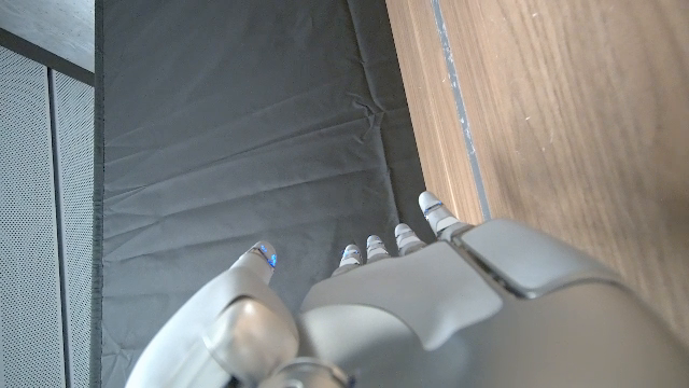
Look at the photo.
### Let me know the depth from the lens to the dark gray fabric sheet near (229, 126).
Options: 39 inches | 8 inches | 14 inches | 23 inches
23 inches

